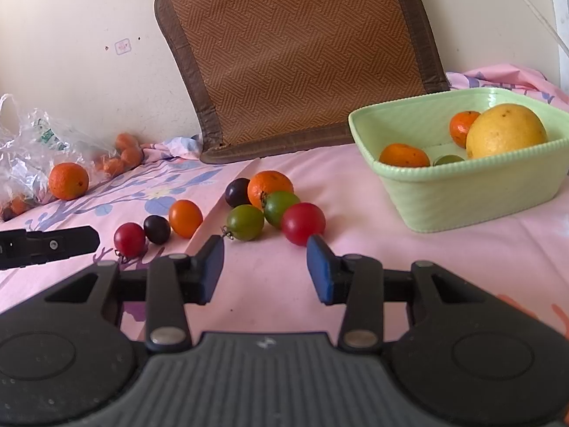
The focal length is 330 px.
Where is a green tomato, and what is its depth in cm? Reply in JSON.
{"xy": [246, 222], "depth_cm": 23.3}
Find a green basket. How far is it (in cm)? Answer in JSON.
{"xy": [476, 187], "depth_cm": 15.9}
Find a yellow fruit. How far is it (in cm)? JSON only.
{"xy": [505, 131], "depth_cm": 16.1}
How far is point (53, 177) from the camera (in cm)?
44.9
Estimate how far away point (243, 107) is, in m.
0.51
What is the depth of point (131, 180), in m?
0.48
